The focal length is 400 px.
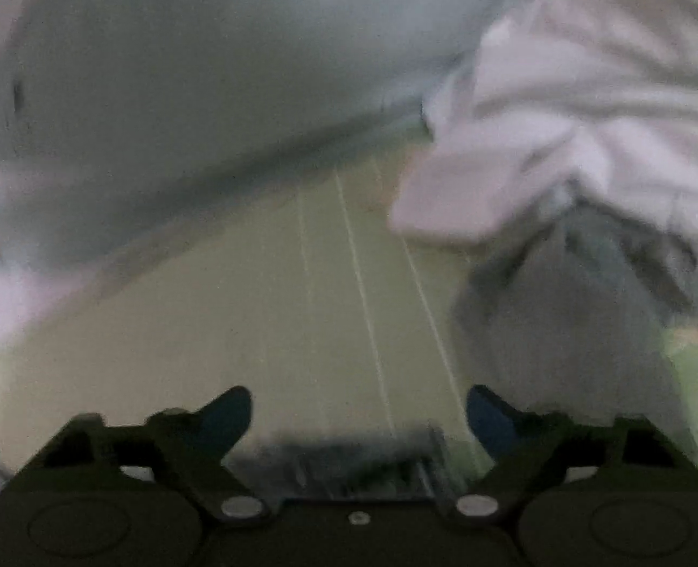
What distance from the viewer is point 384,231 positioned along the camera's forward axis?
299 millimetres

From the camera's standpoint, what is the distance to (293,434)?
21.7cm

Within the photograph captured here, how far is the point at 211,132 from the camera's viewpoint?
32.6 cm

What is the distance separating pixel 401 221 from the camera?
0.892ft

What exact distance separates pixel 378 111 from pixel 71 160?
0.971ft

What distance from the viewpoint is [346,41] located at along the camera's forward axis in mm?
291

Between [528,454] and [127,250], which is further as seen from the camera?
[127,250]

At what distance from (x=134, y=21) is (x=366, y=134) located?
24.0cm

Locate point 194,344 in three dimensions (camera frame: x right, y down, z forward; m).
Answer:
(-0.124, 0.048, 0.302)

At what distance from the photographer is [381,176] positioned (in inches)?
13.44

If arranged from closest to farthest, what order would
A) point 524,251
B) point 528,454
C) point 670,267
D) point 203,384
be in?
point 528,454 < point 670,267 < point 524,251 < point 203,384

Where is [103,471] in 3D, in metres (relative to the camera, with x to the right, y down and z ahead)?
(-0.046, 0.034, 0.058)

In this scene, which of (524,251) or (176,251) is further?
(176,251)

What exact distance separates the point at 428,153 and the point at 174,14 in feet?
0.706

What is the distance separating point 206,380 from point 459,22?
36.6 centimetres

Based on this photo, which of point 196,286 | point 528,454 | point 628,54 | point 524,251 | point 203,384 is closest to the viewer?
point 528,454

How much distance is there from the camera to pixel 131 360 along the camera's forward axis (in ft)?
1.054

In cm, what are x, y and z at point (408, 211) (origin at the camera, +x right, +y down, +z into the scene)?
(4.0, -4.9, 26.9)

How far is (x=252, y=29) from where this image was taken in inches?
10.13

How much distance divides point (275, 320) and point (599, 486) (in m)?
0.247

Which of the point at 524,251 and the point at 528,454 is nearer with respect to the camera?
the point at 528,454

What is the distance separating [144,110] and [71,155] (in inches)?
3.39

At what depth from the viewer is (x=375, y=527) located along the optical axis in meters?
0.051
